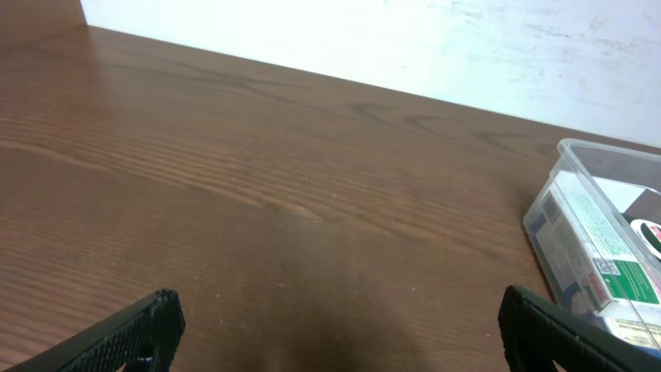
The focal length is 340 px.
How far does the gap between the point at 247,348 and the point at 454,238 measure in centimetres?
22.2

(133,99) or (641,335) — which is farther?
(133,99)

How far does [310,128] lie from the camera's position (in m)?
0.456

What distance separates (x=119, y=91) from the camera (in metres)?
0.455

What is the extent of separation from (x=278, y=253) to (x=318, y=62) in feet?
1.346

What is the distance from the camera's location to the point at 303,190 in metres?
0.359

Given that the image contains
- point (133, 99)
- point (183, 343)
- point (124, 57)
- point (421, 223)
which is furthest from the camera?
point (124, 57)

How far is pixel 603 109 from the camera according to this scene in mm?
562

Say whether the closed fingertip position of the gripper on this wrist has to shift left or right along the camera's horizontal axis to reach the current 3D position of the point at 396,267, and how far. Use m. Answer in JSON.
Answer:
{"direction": "right", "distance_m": 0.057}

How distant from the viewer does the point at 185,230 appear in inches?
11.64

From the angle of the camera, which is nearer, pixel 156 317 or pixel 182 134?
pixel 156 317

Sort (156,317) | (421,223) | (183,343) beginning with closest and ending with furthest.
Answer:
(156,317)
(183,343)
(421,223)

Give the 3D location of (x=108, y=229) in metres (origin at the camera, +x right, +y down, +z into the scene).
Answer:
(-0.192, 0.037, 0.283)

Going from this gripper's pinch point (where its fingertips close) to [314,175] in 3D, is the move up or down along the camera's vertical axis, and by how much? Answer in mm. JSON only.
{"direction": "up", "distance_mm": 47}

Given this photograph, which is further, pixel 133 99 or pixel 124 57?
pixel 124 57

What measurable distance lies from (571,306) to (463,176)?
189 millimetres

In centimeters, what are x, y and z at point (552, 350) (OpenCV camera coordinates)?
(4.8, 3.6, 7.4)

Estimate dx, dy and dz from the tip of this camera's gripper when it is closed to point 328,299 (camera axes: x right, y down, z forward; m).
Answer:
(-0.003, 0.056, 0.172)

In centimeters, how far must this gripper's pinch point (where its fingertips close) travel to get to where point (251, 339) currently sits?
16.7

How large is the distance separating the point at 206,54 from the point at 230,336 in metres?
0.520

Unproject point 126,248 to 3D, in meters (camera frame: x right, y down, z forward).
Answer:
(-0.170, 0.051, 0.273)

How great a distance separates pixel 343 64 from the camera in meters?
0.587

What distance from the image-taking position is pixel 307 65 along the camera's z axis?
23.60 inches

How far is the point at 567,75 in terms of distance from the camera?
0.539 m

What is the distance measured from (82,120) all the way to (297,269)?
32.6 cm

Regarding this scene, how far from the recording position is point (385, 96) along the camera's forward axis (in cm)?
57.2

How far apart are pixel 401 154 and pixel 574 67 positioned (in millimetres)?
341
